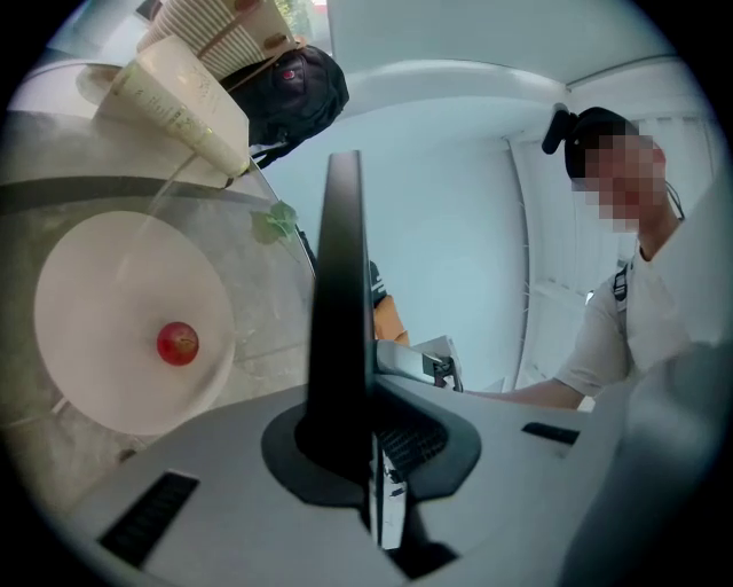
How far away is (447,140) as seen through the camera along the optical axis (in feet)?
4.861

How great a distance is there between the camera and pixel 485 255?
204.0 cm

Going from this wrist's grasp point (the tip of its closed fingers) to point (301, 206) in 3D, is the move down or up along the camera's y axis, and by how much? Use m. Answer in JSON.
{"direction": "up", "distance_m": 0.926}

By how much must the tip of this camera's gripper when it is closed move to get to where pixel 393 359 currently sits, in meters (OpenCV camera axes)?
(0.014, 0.000, 0.021)

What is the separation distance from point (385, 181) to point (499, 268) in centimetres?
197.8

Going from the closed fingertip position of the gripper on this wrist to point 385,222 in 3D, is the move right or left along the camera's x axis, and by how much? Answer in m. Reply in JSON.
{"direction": "right", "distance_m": 0.208}

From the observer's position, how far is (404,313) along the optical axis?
7.354 feet

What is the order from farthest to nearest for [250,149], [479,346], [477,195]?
[479,346] > [477,195] > [250,149]

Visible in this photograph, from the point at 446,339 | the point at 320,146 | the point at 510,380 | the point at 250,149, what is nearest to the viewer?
the point at 446,339

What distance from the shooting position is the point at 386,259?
196.5 centimetres

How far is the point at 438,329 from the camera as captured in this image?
239.4 cm

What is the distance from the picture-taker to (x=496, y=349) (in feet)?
9.012

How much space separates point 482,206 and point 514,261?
1035mm

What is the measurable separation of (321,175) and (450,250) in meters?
1.690

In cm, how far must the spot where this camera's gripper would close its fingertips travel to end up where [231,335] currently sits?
48.4

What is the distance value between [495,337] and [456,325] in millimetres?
1020

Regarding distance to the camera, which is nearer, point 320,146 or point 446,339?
point 446,339

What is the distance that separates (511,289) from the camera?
2.287 meters

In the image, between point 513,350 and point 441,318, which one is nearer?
point 441,318

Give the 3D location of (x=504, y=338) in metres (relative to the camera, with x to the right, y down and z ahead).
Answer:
(2.584, 0.881, 2.678)

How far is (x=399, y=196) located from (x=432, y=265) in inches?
35.18

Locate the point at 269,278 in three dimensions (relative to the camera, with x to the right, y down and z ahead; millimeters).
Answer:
(-260, -37, 438)

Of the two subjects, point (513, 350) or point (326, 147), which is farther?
point (513, 350)

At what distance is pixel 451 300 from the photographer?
7.354ft

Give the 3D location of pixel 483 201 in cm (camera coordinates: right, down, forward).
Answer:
(147.2, -112.4, 178.0)

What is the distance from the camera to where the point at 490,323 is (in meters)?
2.482

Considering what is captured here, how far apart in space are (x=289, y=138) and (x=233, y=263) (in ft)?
1.480
